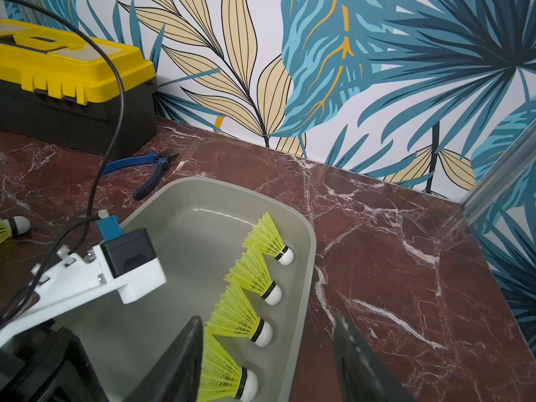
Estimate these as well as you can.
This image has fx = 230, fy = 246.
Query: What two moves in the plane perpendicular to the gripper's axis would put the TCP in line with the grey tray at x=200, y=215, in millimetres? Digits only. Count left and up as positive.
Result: 124, -119
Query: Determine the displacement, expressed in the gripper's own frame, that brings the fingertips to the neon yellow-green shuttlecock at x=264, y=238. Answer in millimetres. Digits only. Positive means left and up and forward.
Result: 6, -115, 218
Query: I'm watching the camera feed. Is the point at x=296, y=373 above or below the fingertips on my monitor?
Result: below
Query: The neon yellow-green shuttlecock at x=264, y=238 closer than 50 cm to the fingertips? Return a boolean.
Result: true
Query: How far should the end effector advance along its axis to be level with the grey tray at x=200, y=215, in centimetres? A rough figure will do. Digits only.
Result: 29
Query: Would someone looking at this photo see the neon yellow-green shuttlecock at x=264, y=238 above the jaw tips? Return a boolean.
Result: true
